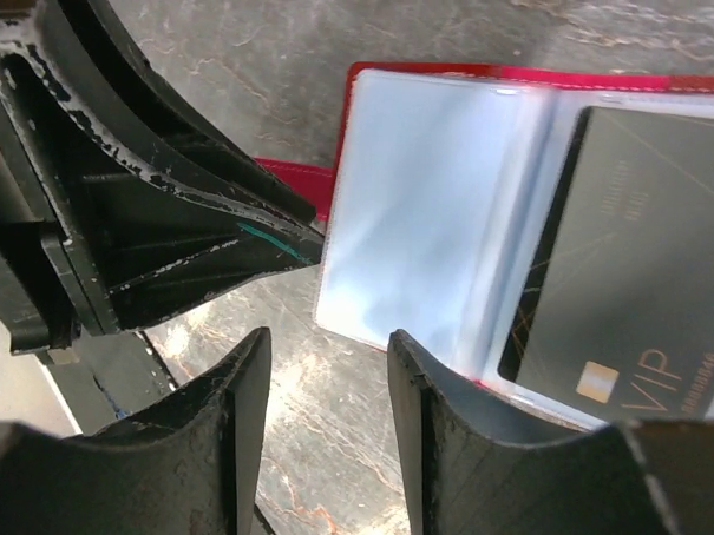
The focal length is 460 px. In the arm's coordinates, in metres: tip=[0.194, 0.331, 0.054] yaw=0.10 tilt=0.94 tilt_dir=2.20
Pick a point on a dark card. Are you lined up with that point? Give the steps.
Dark card: at (613, 336)
Where the gripper would land if lowered straight down: (370, 324)
Gap right in the picture ≈ 0.078 m
Gap up in the picture ≈ 0.004 m
Picture right, in the arm's axes = (cos(yaw), sin(yaw)) = (cos(0.10), sin(0.10)) = (0.995, 0.100)
Picture up, in the arm's axes = (-sin(yaw), cos(yaw)) = (-0.100, 0.995)
Move = gap right * picture right + gap up * picture up = 0.078 * (0.995, 0.100) + 0.004 * (-0.100, 0.995) = (0.077, 0.012) m
New position = tip + move = (0.194, 0.331) + (0.077, 0.012) = (0.271, 0.343) m
Distance to move = sqrt(0.077^2 + 0.012^2) = 0.078 m
Lined up (within 0.02 m)? 0.078 >= 0.02, so no
